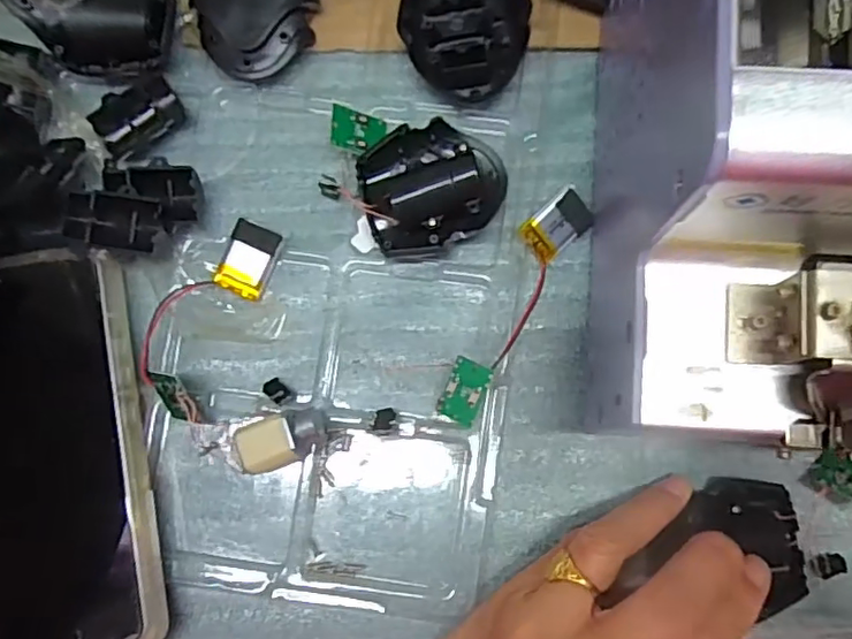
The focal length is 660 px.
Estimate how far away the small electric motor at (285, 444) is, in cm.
27.0
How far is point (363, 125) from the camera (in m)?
0.279
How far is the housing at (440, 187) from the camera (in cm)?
27.7
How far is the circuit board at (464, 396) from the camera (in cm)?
27.4
